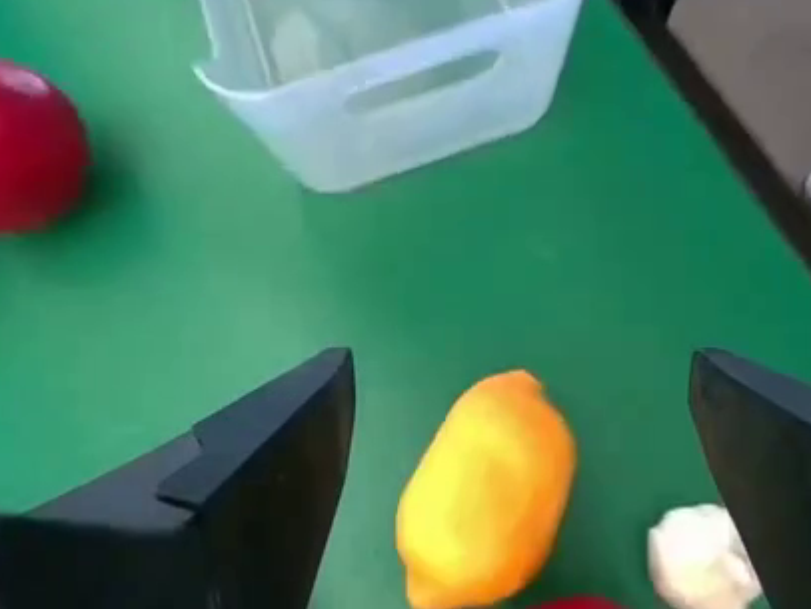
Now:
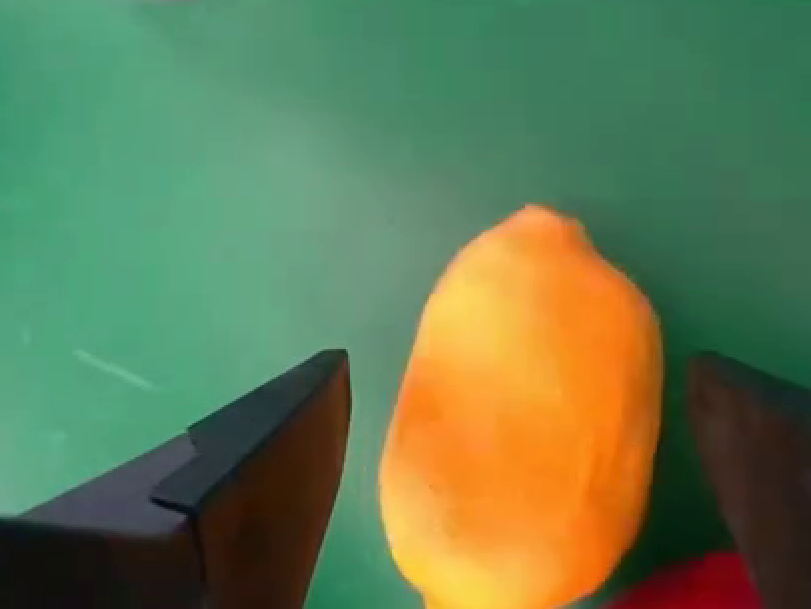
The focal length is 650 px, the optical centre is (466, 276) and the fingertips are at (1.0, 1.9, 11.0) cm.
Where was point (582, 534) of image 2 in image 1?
[518, 541]
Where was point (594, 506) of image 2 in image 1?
[529, 522]
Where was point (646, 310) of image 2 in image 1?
[569, 435]
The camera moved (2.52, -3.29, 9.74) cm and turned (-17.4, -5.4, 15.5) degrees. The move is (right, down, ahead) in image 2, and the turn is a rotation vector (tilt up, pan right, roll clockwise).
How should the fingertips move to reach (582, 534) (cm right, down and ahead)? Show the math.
Match in image 1: (518, 541)
Lens distortion: small
Corrected for the turn = (518, 541) rotated by (17.4, 5.4, -15.5) degrees = (614, 305)
Shift in y = 305 - 534 = -229 px
Pixels from centre = 305 - 276 = 29 px
Depth = (focal length * move down - pixels from centre * move ahead) / shift = (650 * (-3.29) - 29 * 9.74) / (-229) = (-2138.5 - 282.46) / (-229) = -2420.96 / (-229) = 10.6 cm
Right of the camera = (x - centre x) * depth / focal length = (582 - 466) * 10.6 / 650 = 1.9 cm
Down from the camera = (y - centre y) * depth / focal length = (534 - 276) * 10.6 / 650 = 4.2 cm
From the fingertips = (right, down, depth) - fingertips = (1.9, 4.2, 10.6) - (1.0, 1.9, 11.0) = (0.9, 2.3, -0.4) cm
Would closing now pinch that exact spot? no
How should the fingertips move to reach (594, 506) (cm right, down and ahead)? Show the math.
Match in image 1: (529, 522)
Lens distortion: small
Corrected for the turn = (529, 522) rotated by (17.4, 5.4, -15.5) degrees = (621, 286)
Shift in y = 286 - 506 = -220 px
Pixels from centre = 286 - 276 = 10 px
Depth = (focal length * move down - pixels from centre * move ahead) / shift = (650 * (-3.29) - 10 * 9.74) / (-220) = (-2138.5 - 97.4) / (-220) = -2235.9 / (-220) = 10.2 cm
Right of the camera = (x - centre x) * depth / focal length = (594 - 466) * 10.2 / 650 = 2.0 cm
Down from the camera = (y - centre y) * depth / focal length = (506 - 276) * 10.2 / 650 = 3.6 cm
From the fingertips = (right, down, depth) - fingertips = (2.0, 3.6, 10.2) - (1.0, 1.9, 11.0) = (1.0, 1.7, -0.8) cm
Would closing now pinch that exact spot? maybe
